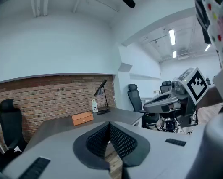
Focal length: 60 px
How far does the point at (124, 56) lie from the point of view of this shot? Tell me briefly.
The depth at the point at (124, 56) is 1353 mm.
How far back from the lens is the point at (135, 78)? Answer in a sentence.
Measured from the camera, the point at (135, 78) is 2287 mm away.
From the camera's point of view, how much farther is the point at (153, 83) than the small orange box seen at (82, 118)? Answer in a sentence.
In this image, the point at (153, 83) is behind the small orange box seen at (82, 118) by roughly 3008 mm.
distance from camera to the point at (65, 62)? Tell me briefly.
The depth at the point at (65, 62) is 831 mm.
distance camera the point at (89, 38)
Answer in a sentence.
The camera sees the point at (89, 38) at a depth of 1097 mm.
Looking at this photo, what's the depth of the point at (75, 37)? Answer in a sentence.
The point at (75, 37) has a depth from the camera of 911 mm.
